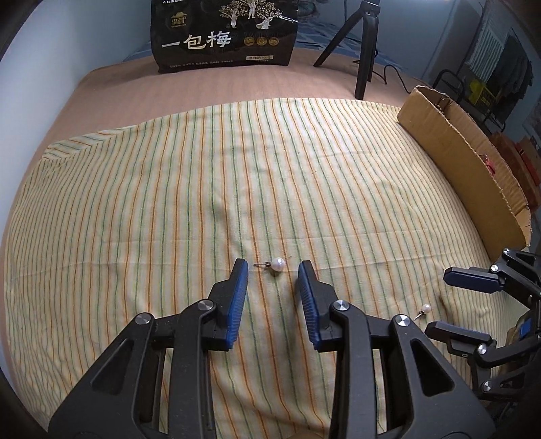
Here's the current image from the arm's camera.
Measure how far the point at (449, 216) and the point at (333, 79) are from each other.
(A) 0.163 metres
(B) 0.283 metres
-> B
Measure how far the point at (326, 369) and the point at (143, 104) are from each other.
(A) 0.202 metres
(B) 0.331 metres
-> B
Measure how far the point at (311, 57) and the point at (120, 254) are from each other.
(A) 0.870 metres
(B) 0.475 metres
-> B
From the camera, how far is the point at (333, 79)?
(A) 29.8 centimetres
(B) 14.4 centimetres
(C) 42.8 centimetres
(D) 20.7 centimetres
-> A
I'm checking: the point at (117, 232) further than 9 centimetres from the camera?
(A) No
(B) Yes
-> B
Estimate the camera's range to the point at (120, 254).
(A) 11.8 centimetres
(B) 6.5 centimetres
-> A
